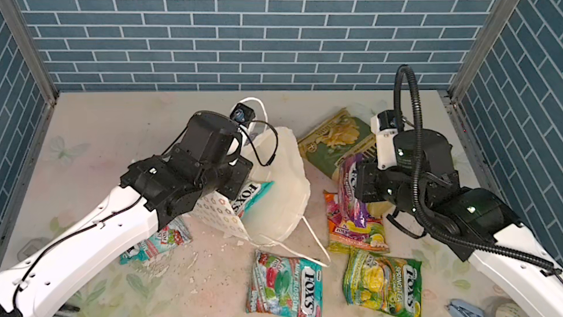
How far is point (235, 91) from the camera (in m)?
1.289
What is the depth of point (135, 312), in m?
0.851
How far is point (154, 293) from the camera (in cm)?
87.4
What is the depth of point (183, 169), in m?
0.575
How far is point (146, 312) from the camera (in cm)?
84.9
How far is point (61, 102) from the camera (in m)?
1.223
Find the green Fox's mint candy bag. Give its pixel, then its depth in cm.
(176, 234), 92.7 cm
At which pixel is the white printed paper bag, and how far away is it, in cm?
(276, 220), 88.1 cm
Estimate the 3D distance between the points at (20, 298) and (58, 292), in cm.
3.6
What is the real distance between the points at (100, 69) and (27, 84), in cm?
19.4
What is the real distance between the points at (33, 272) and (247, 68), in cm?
87.2
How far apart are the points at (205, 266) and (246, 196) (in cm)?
17.3
